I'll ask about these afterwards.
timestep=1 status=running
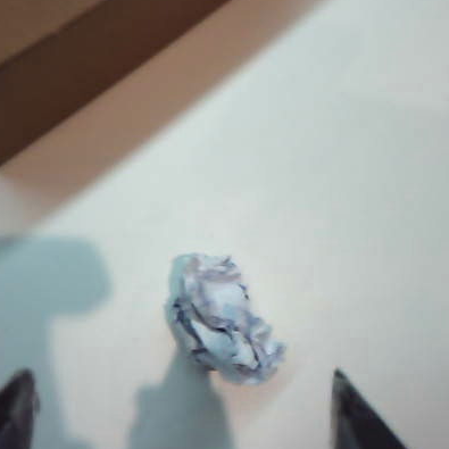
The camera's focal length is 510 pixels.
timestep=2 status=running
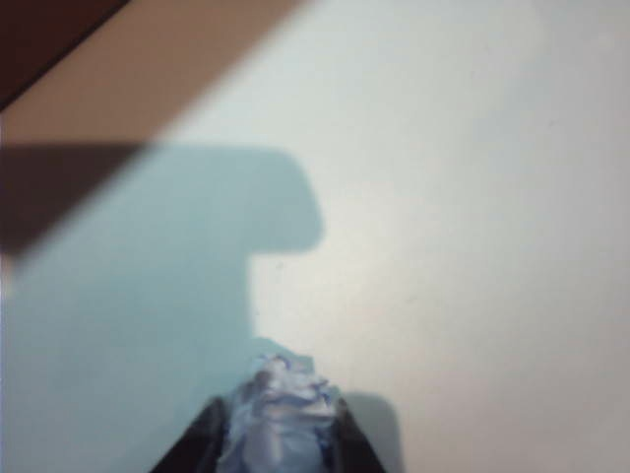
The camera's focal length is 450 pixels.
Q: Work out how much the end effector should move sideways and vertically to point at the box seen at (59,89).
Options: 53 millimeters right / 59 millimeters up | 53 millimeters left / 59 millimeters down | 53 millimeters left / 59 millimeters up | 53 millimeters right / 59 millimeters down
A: 53 millimeters left / 59 millimeters up
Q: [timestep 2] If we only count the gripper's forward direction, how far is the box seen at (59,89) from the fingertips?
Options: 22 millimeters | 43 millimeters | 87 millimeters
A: 43 millimeters
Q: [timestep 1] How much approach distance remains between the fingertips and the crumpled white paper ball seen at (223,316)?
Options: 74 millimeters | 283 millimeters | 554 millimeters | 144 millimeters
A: 74 millimeters
